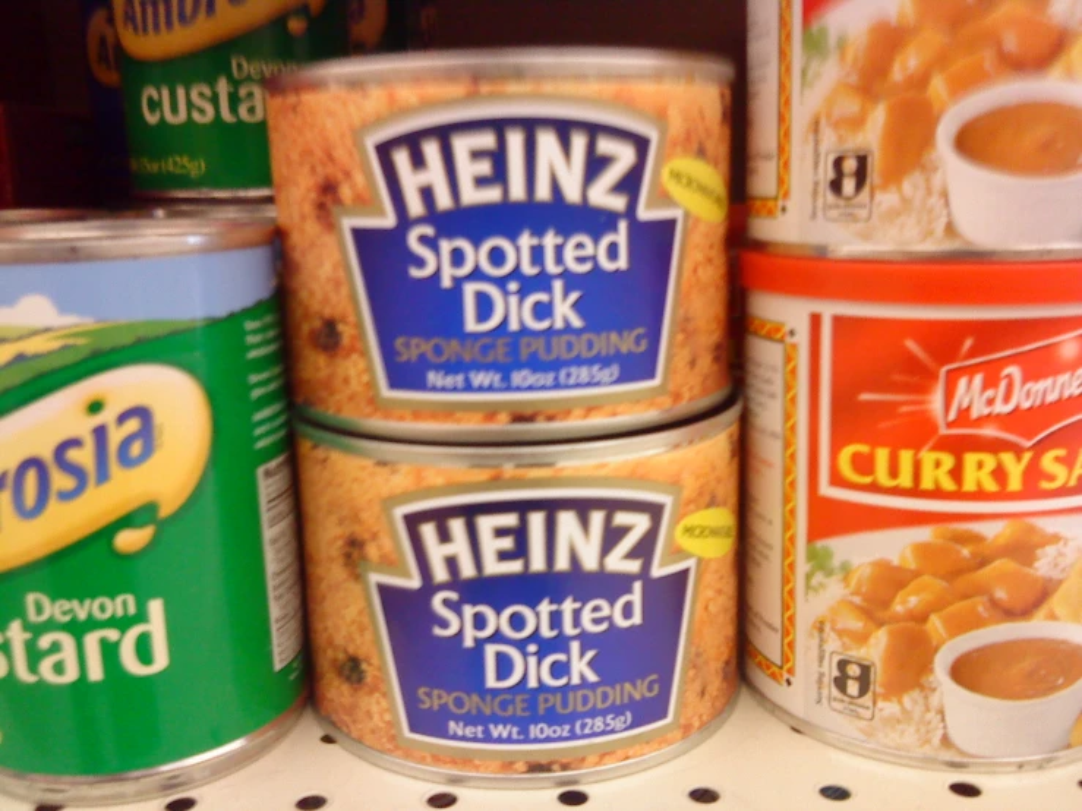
Can u tell how long the can lid at 508,69 is
Measure in centimeters.
approx. 8.5 cm
